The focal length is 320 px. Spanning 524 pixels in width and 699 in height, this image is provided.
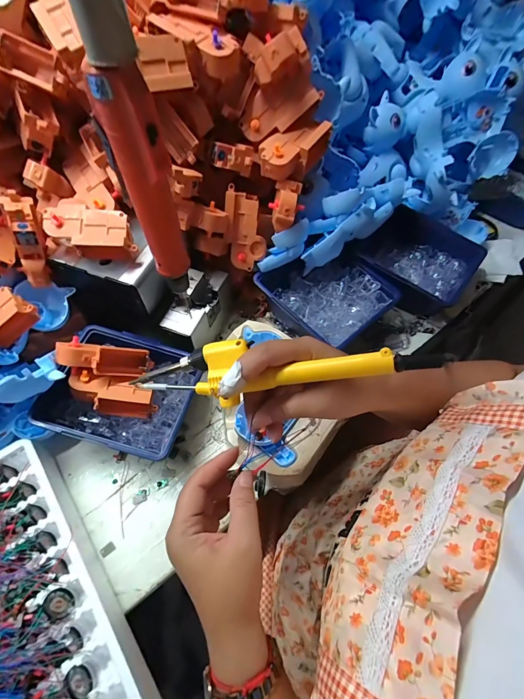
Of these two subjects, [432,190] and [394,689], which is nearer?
[394,689]

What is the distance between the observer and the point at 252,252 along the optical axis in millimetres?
470

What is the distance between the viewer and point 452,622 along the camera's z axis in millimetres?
149

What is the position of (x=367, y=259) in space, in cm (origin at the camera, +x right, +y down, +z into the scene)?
(15.3, -12.5, 48.6)

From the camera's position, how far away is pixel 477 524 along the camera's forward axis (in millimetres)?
190

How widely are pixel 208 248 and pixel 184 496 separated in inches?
13.14

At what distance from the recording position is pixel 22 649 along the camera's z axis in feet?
0.837

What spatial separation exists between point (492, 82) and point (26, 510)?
2.827 ft

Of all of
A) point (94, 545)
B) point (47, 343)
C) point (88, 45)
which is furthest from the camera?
point (47, 343)

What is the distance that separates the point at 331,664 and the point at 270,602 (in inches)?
8.61

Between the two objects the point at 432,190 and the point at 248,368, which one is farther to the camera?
the point at 432,190

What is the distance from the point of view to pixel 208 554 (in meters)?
0.206

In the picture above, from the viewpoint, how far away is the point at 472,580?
0.168 metres

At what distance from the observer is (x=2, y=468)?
366 millimetres

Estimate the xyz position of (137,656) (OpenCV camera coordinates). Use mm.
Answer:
(-118, 292, 270)

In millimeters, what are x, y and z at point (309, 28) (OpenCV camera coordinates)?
(60, -395, 456)

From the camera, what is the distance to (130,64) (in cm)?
21.3

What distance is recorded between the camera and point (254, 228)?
0.458 m

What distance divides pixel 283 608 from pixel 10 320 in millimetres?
439

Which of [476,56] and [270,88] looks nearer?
[270,88]

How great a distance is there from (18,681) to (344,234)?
0.588m

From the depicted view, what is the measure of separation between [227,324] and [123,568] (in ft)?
1.169

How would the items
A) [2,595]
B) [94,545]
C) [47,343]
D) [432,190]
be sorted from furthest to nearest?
[432,190]
[47,343]
[94,545]
[2,595]
